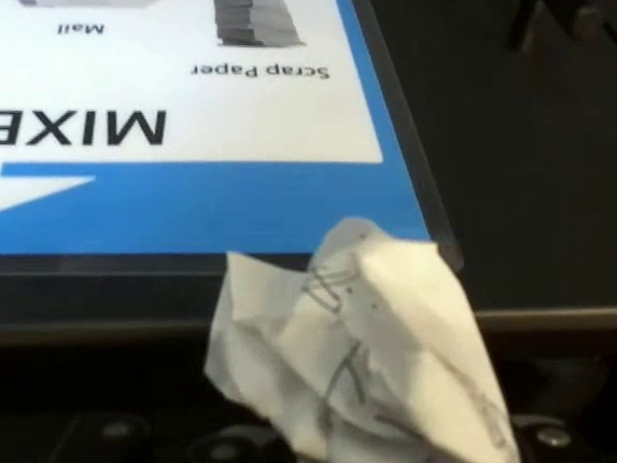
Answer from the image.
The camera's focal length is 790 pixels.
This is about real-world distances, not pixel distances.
dist point (447, 429) to point (187, 199)	11.6 centimetres
lens-to-point (424, 84) distance	27.4 centimetres
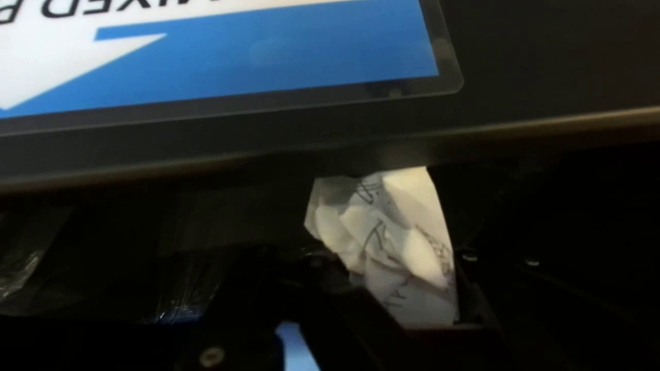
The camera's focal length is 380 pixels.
dist point (122, 105) to point (281, 74)	5.3 centimetres
lens-to-point (122, 105) distance	12.3 centimetres
